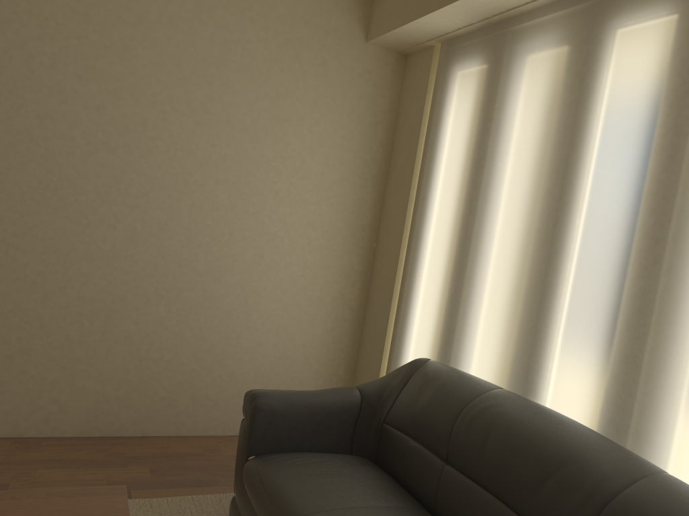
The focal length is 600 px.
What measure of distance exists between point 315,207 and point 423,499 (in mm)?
2000

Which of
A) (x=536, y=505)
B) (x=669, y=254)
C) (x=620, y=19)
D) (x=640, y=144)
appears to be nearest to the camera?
(x=536, y=505)

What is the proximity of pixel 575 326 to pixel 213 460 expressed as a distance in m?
2.15

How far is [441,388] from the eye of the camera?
251 centimetres

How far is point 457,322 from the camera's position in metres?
3.05

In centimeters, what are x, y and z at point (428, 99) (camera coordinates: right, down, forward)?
(51, -97, 364)

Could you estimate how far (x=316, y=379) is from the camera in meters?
3.98

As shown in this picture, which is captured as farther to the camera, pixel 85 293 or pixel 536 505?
pixel 85 293

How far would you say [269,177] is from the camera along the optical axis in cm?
367

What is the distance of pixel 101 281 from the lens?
337cm

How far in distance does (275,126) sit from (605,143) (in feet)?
6.53

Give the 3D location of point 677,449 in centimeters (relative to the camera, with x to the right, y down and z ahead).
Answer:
(106, 61, 191)

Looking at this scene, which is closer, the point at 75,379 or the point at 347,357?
the point at 75,379

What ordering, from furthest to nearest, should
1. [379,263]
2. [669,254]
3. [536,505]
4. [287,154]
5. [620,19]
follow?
[379,263] > [287,154] > [620,19] > [669,254] > [536,505]

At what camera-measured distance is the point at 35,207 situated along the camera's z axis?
319cm

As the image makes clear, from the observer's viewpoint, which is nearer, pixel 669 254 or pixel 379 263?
pixel 669 254

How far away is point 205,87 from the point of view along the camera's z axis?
3.45 metres

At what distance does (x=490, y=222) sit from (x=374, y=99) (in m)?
1.40

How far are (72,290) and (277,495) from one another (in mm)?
1804

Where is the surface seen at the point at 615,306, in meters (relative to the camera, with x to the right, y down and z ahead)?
(0.99, 0.18, 2.18)

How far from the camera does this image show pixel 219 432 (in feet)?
12.3

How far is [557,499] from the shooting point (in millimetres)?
1794

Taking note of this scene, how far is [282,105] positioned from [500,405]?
226 centimetres
